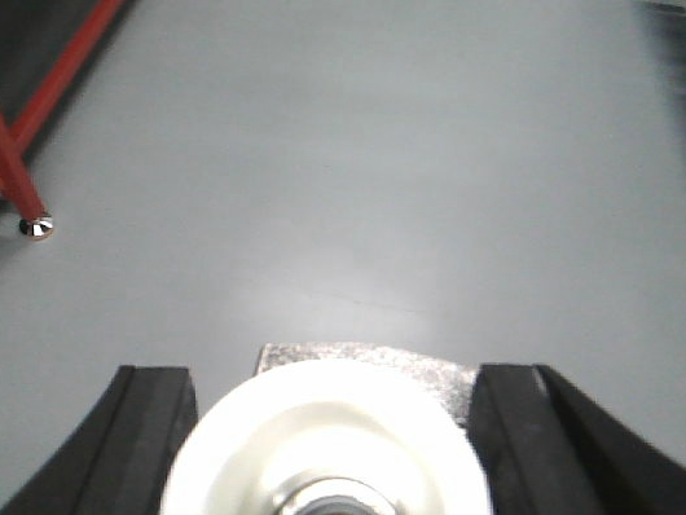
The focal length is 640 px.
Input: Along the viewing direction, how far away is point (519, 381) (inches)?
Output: 4.7 in
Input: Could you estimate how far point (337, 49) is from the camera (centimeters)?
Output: 201.9 cm
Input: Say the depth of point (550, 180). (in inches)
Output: 67.8 in
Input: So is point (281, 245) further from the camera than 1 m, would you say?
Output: yes
